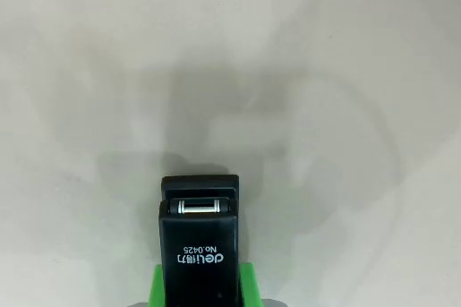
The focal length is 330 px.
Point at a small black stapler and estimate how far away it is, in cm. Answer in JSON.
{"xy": [200, 266], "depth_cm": 11.3}
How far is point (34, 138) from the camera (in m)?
0.135
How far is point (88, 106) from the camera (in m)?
0.129
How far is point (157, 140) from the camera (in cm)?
13.5
